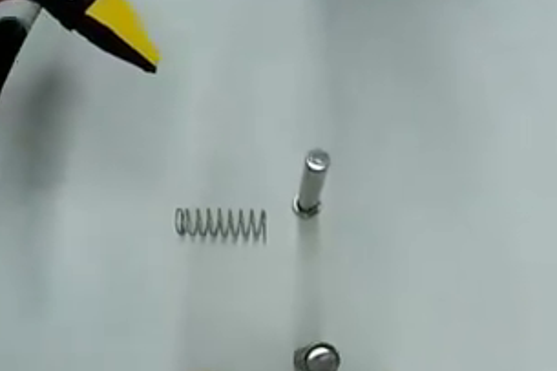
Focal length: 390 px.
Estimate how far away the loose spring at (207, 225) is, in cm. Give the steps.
Actual span: about 5.6 cm
Edges: (174, 225), (267, 225)
Span in the image = 267 - 174 = 93 px
Depth = focal length * actual span / span in the image = 390 * 5.6 / 93 = 23.5 cm
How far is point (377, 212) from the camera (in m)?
0.234
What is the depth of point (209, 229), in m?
0.224
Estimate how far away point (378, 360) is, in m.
0.202
